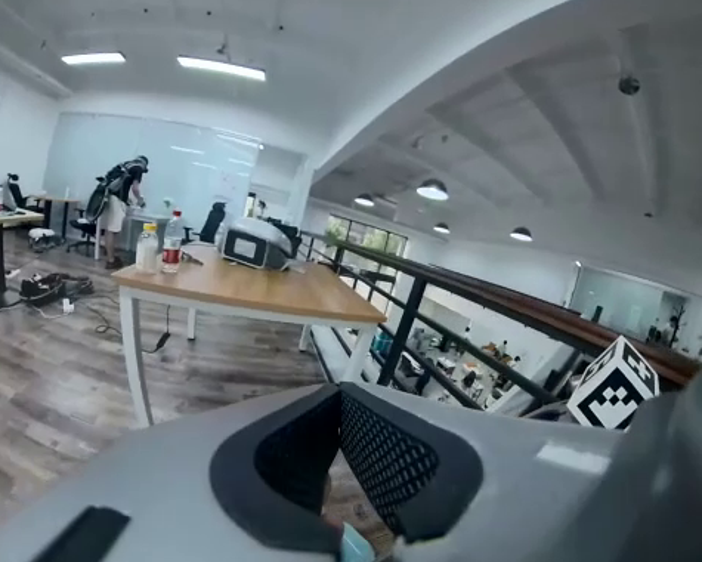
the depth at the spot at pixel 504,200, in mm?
5352 mm or so.

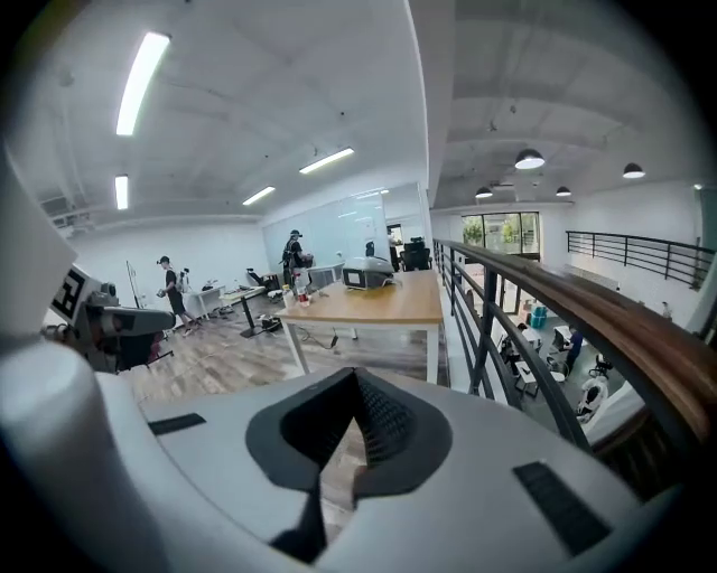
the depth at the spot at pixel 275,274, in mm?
5154 mm or so.

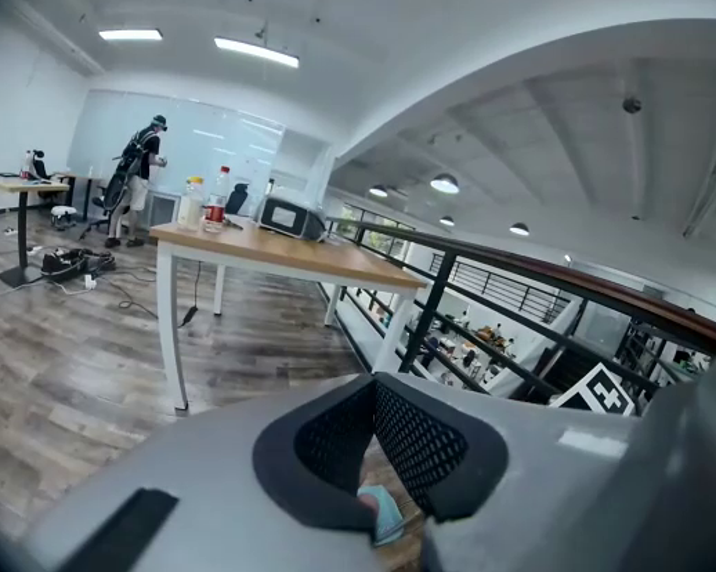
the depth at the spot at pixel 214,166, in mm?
2901 mm or so.

